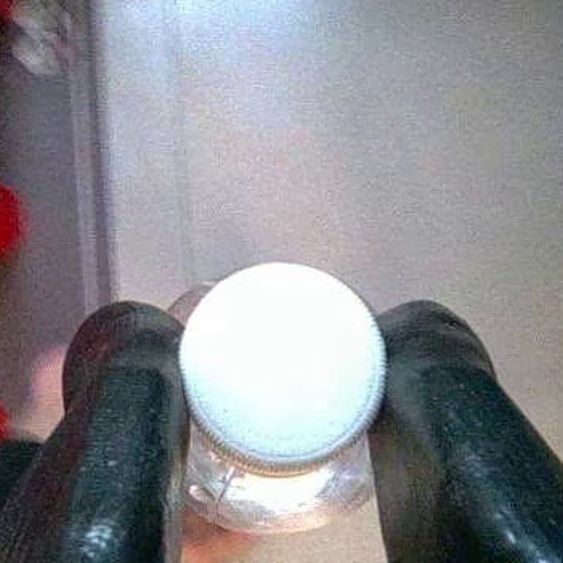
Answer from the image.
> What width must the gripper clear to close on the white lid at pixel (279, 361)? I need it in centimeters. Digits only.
3
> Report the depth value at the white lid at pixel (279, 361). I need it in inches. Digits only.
3
